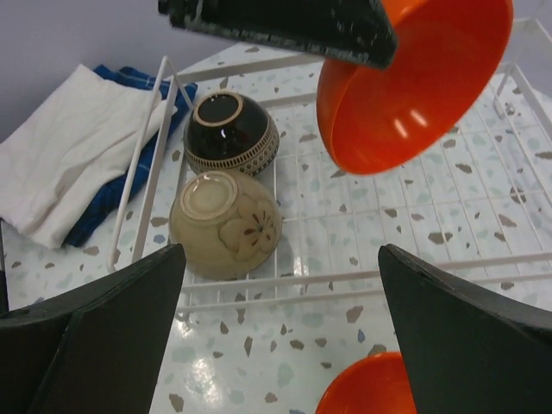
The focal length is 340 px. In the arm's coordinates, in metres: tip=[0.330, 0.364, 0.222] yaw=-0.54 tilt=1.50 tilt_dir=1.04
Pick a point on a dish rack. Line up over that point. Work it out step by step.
Dish rack: at (336, 228)
Spot straight below the gripper: (314, 357)
Error right in the image ≈ 0.033 m
Error up in the image ≈ 0.134 m
Image right, in the arm's axes = (cos(yaw), sin(yaw)) = (cos(-0.54), sin(-0.54)) = (0.858, -0.514)
Image up, in the arm's axes = (-sin(yaw), cos(yaw)) = (0.514, 0.858)
Move = error right × image right + error up × image up = 0.033 × (0.858, -0.514) + 0.134 × (0.514, 0.858) = (0.097, 0.098) m
Goal = tip + move = (0.330, 0.364) + (0.097, 0.098) = (0.427, 0.462) m
Distance to move = √(0.097² + 0.098²) = 0.138 m
Already lined up (within 0.02 m)? 0.138 ≥ 0.02, so no
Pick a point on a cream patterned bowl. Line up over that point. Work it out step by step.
Cream patterned bowl: at (225, 219)
Spot straight below the gripper: (314, 357)
Error right in the image ≈ -0.062 m
Error up in the image ≈ 0.089 m
Image right, in the arm's axes = (cos(yaw), sin(yaw)) = (cos(-0.54), sin(-0.54)) = (0.858, -0.514)
Image up, in the arm's axes = (-sin(yaw), cos(yaw)) = (0.514, 0.858)
Move = error right × image right + error up × image up = -0.062 × (0.858, -0.514) + 0.089 × (0.514, 0.858) = (-0.007, 0.108) m
Goal = tip + move = (0.330, 0.364) + (-0.007, 0.108) = (0.323, 0.472) m
Distance to move = √((-0.007)² + 0.108²) = 0.108 m
Already lined up (within 0.02 m)? 0.108 ≥ 0.02, so no
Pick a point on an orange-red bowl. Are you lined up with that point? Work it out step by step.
Orange-red bowl: at (374, 385)
Spot straight below the gripper: (314, 357)
Error right in the image ≈ 0.043 m
Error up in the image ≈ -0.038 m
Image right, in the arm's axes = (cos(yaw), sin(yaw)) = (cos(-0.54), sin(-0.54)) = (0.858, -0.514)
Image up, in the arm's axes = (-sin(yaw), cos(yaw)) = (0.514, 0.858)
Move = error right × image right + error up × image up = 0.043 × (0.858, -0.514) + (-0.038) × (0.514, 0.858) = (0.017, -0.055) m
Goal = tip + move = (0.330, 0.364) + (0.017, -0.055) = (0.347, 0.309) m
Distance to move = √(0.017² + (-0.055)²) = 0.058 m
Lined up (within 0.02 m)? 0.058 ≥ 0.02, so no
